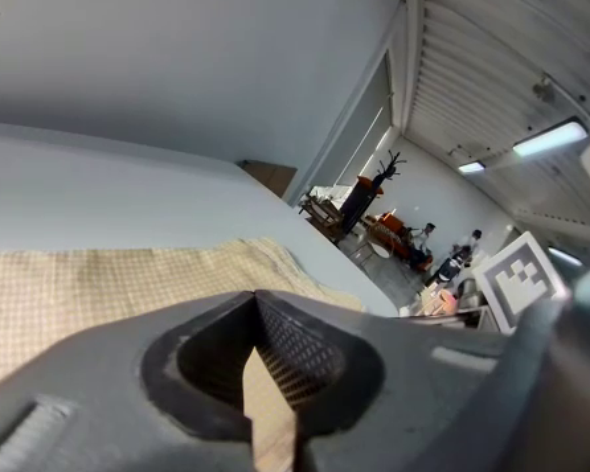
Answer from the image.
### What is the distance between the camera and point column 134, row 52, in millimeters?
238 millimeters

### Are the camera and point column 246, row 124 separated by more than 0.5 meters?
Yes

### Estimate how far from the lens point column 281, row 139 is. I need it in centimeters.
98.3 centimeters

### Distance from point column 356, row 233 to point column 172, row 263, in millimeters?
4811 millimeters

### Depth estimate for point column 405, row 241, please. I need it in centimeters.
489.9 centimeters

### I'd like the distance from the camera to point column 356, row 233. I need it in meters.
4.744 meters

